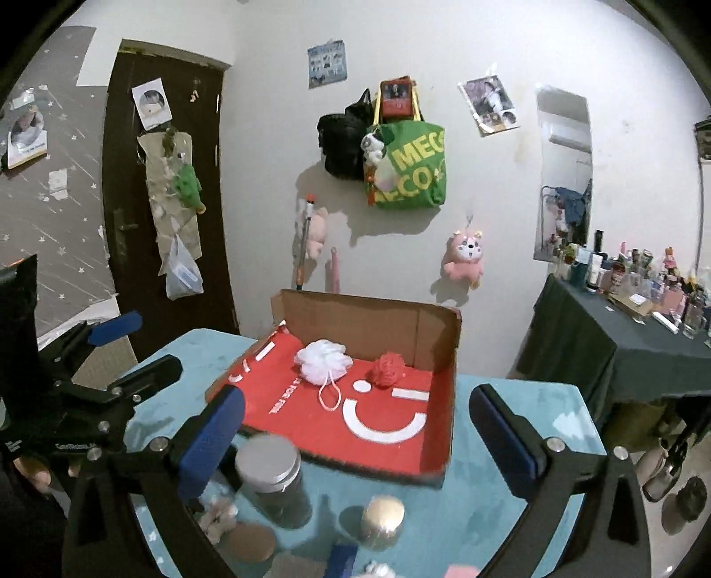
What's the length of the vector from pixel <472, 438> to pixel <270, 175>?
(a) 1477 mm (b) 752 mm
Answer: a
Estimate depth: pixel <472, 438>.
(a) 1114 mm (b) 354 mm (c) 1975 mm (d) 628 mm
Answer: b
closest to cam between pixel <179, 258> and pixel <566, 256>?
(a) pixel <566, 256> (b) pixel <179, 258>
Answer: a
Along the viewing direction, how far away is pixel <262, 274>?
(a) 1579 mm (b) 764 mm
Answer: a
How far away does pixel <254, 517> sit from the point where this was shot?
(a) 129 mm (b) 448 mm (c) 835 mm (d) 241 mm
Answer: d
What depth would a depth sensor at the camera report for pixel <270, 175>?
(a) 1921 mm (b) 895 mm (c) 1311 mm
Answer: c
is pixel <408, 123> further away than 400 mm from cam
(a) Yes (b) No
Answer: a
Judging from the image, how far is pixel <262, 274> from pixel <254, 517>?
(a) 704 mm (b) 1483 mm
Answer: b
